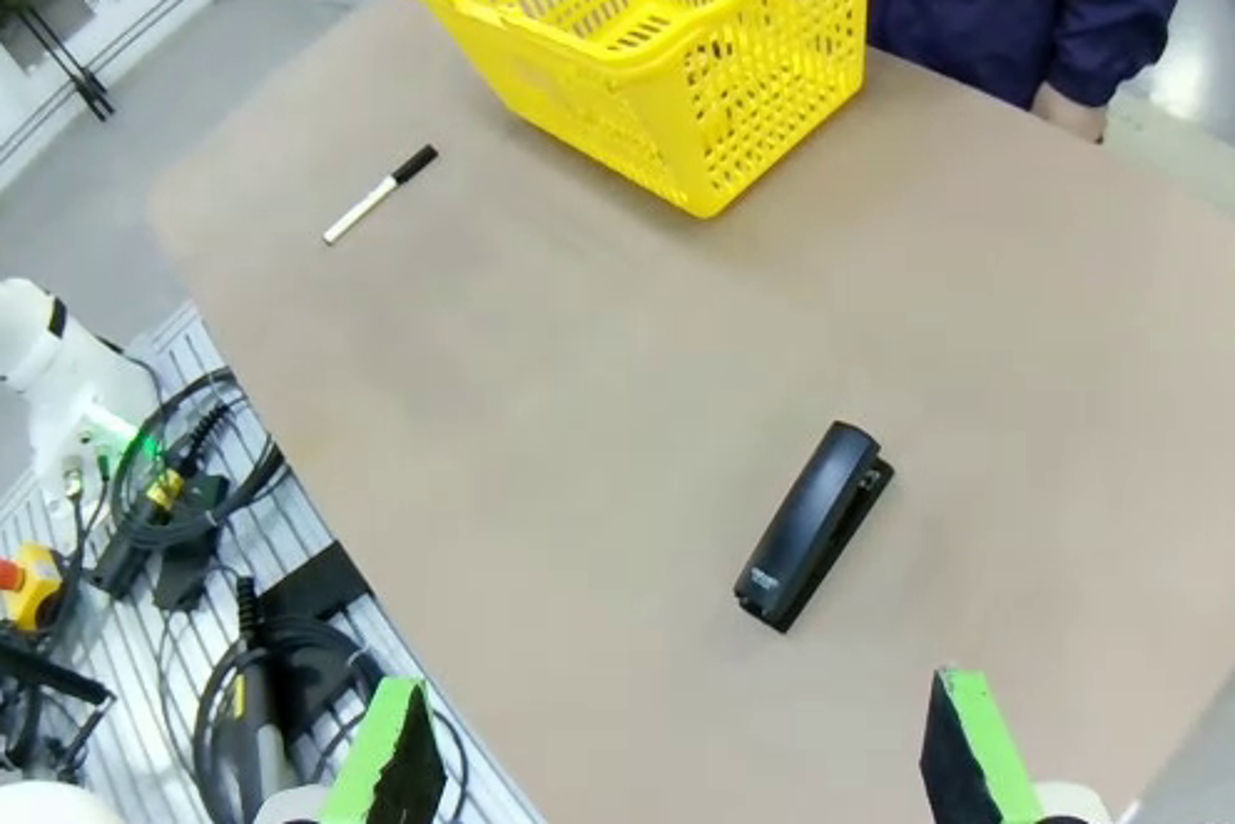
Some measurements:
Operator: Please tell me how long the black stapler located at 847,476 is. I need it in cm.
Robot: 12cm.
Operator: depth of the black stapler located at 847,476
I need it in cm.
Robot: The black stapler located at 847,476 sits about 48cm away.
